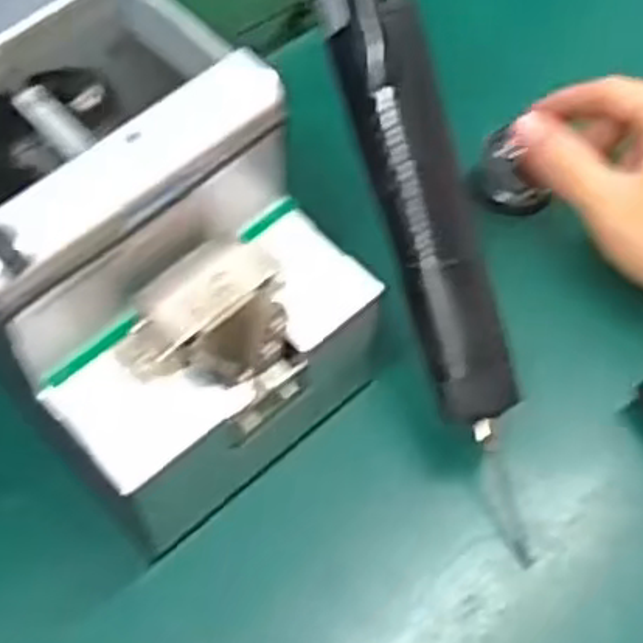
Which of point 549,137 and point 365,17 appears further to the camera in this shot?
point 549,137

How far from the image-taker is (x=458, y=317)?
404mm

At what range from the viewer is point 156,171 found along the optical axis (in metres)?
0.330

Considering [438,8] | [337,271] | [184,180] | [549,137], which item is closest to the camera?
[184,180]

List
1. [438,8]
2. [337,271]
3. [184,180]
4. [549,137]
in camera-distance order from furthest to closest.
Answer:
[438,8], [549,137], [337,271], [184,180]

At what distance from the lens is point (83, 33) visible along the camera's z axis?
1.236ft

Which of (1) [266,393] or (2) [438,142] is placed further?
(2) [438,142]

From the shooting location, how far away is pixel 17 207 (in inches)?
12.36

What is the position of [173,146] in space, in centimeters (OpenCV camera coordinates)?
(-5.0, -5.9, 33.2)

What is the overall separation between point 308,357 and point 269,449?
0.058 m

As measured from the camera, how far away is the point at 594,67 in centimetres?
65.3

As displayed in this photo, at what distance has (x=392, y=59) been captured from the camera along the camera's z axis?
40.0 cm

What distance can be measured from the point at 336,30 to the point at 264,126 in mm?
73

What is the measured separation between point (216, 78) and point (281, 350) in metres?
0.101

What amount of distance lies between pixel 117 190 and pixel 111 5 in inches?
3.70

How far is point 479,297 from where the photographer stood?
409mm

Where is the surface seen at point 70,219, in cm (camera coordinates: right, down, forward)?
(-8.1, -3.3, 31.7)

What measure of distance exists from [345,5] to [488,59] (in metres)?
0.259

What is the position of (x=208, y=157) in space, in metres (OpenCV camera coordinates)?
(-0.039, -0.056, 0.340)

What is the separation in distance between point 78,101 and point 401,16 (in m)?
0.133

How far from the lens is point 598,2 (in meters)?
0.642

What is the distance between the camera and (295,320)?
14.75 inches

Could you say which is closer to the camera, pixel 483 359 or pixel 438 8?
pixel 483 359
